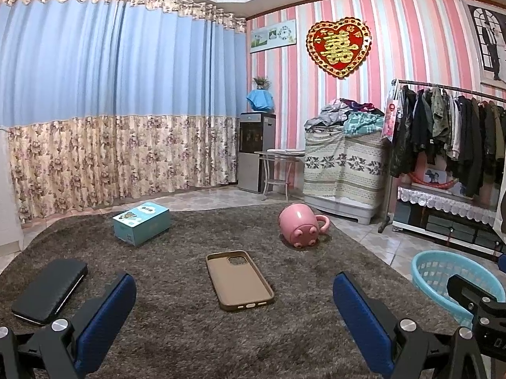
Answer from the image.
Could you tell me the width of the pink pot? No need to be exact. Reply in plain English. Side to side, the width of the pink pot is about 9 centimetres.
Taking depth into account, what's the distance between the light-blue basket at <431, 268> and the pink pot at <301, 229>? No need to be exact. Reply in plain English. The actual distance between the light-blue basket at <431, 268> and the pink pot at <301, 229> is close to 35 centimetres.
